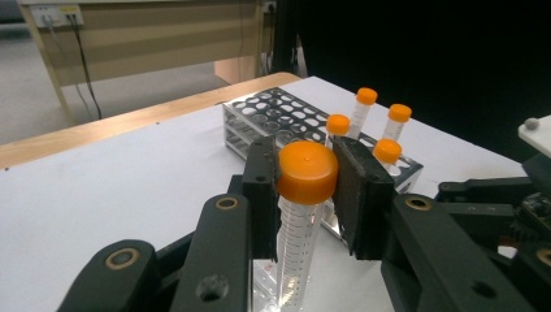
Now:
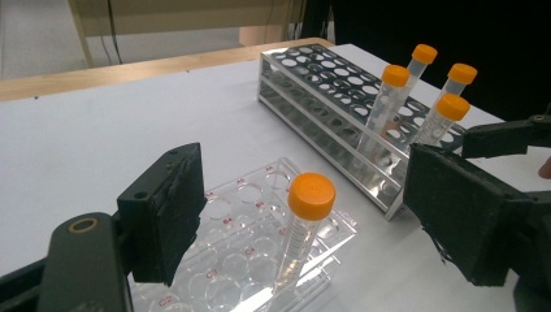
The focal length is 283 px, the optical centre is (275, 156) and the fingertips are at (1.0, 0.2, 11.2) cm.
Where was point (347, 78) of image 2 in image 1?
[304, 120]
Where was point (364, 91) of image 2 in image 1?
[320, 132]
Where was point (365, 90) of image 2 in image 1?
[320, 131]
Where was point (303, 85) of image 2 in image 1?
[262, 133]
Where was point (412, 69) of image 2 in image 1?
[356, 112]
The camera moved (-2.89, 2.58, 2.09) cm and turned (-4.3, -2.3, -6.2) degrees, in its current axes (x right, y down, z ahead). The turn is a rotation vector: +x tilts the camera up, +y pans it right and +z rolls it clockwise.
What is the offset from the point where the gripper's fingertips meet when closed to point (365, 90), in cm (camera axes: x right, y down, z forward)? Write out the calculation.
Same point in image 1: (320, 131)
Lens distortion: small
Corrected for the turn = (320, 131) rotated by (4.3, 2.3, 6.2) degrees = (336, 115)
Parallax in x = 336 - 365 = -29 px
Pixels from centre = 336 - 275 = 61 px
Depth = (focal length × move right - pixels from centre × move ahead) / parallax = (283 × (-2.89) - 61 × 2.09) / (-29) = (-817.87 - 127.49) / (-29) = -945.36 / (-29) = 32.6 cm
Right of the camera = (x - centre x) × depth / focal length = (365 - 275) × 32.6 / 283 = 10.4 cm
Down from the camera = (y - centre y) × depth / focal length = (90 - 156) × 32.6 / 283 = -7.6 cm
Offset = (right, down, depth) - fingertips = (10.4, -7.6, 32.6) - (1.0, 0.2, 11.2) = (9.4, -7.8, 21.4) cm
Between the fingers? no
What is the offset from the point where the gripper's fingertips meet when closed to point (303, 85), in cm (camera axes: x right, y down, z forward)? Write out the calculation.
Same point in image 1: (262, 133)
Lens distortion: small
Corrected for the turn = (262, 133) rotated by (4.3, 2.3, 6.2) degrees = (277, 111)
Parallax in x = 277 - 303 = -26 px
Pixels from centre = 277 - 275 = 2 px
Depth = (focal length × move right - pixels from centre × move ahead) / parallax = (283 × (-2.89) - 2 × 2.09) / (-26) = (-817.87 - 4.18) / (-26) = -822.05 / (-26) = 31.6 cm
Right of the camera = (x - centre x) × depth / focal length = (303 - 275) × 31.6 / 283 = 3.1 cm
Down from the camera = (y - centre y) × depth / focal length = (85 - 156) × 31.6 / 283 = -7.9 cm
Offset = (right, down, depth) - fingertips = (3.1, -7.9, 31.6) - (1.0, 0.2, 11.2) = (2.1, -8.1, 20.4) cm
Between the fingers? no
